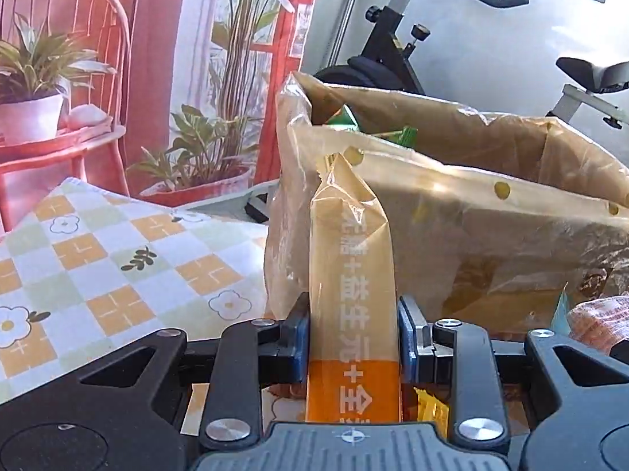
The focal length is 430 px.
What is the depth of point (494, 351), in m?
0.090
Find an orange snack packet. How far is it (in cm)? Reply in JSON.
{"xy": [350, 267], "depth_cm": 12.4}
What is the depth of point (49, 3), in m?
0.515
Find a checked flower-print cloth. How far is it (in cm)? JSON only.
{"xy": [92, 267], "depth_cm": 38.4}
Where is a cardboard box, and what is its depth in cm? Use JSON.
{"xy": [476, 227], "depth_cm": 22.9}
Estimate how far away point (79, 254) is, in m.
0.394
